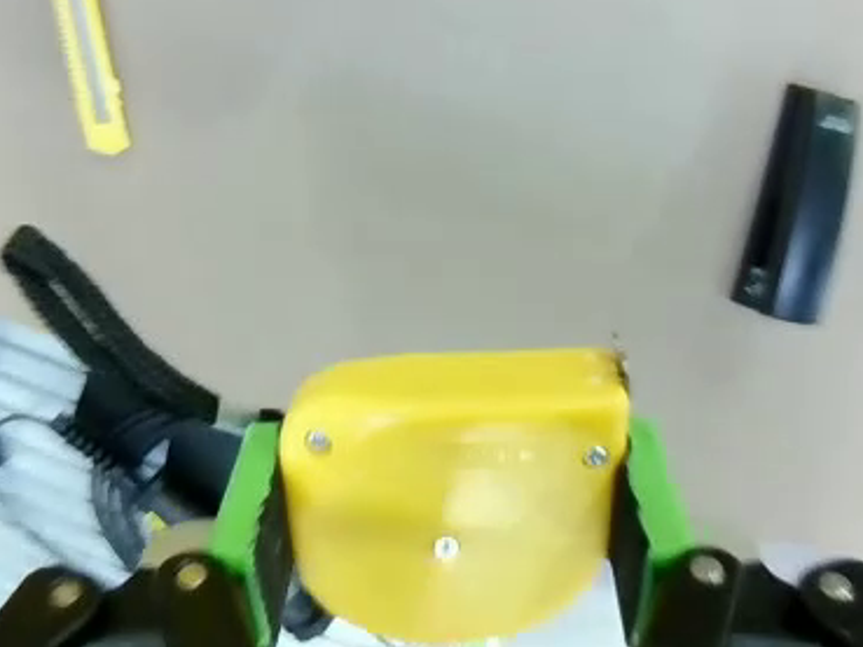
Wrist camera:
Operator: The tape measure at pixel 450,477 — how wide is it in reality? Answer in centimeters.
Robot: 5.1 cm.
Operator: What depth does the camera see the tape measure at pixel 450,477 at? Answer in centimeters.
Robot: 12.4 cm.
